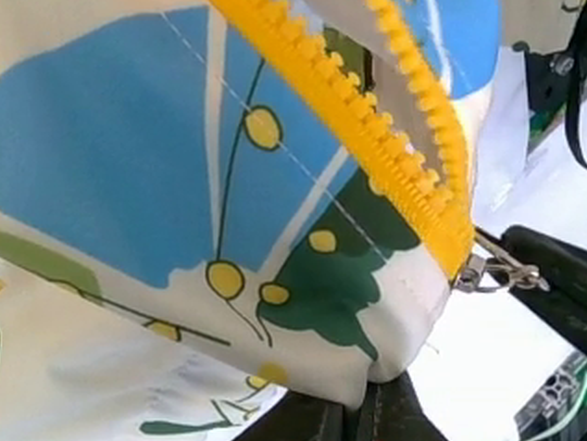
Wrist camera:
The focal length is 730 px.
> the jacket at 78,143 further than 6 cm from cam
Yes.
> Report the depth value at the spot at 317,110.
9.4 cm.
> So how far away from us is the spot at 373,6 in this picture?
9.6 cm.
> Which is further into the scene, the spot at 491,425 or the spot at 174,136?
The spot at 491,425.
